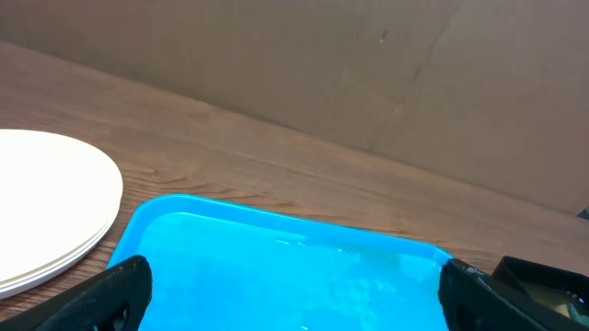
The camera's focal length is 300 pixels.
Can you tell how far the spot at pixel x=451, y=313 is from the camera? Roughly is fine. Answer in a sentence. It's 89mm away.
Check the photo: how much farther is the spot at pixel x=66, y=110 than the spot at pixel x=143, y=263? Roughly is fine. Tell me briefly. Close to 310mm.
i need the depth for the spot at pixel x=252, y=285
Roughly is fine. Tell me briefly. Somewhere near 280mm.
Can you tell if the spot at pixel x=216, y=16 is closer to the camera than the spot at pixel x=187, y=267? no
